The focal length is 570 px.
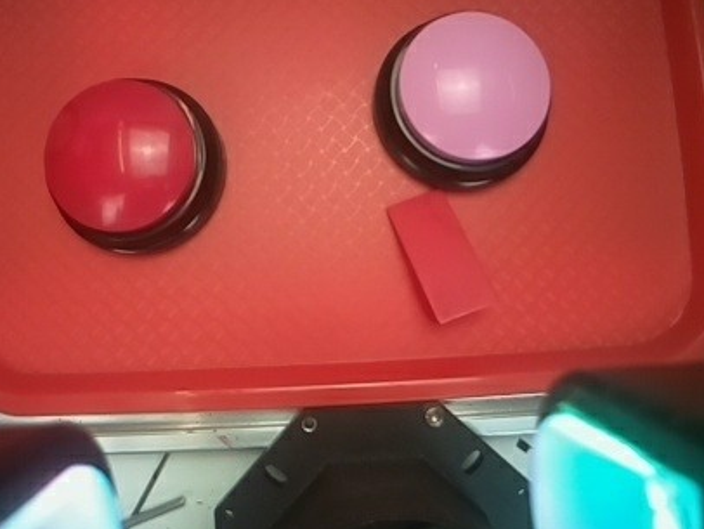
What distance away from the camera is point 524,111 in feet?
0.887

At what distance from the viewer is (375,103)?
29.0cm

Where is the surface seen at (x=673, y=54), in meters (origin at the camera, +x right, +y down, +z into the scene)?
(0.176, -0.114, 0.305)

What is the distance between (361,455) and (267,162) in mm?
149

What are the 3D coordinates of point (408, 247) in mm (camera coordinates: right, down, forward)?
(28, -9, 284)

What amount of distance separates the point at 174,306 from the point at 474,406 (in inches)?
6.26

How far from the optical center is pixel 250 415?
0.284 metres

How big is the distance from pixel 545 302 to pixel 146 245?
20.2 centimetres

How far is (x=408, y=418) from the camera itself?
268mm

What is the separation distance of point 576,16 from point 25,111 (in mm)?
298

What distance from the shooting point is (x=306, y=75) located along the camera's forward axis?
0.294 meters

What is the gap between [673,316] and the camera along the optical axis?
30.1 centimetres

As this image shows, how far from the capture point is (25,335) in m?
0.278

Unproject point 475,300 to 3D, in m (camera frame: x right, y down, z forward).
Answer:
(0.061, 0.018, 0.282)

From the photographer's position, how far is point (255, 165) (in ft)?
0.950

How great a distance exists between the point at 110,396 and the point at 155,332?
0.037 meters

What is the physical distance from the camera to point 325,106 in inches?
11.56

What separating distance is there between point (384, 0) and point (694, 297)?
8.90 inches
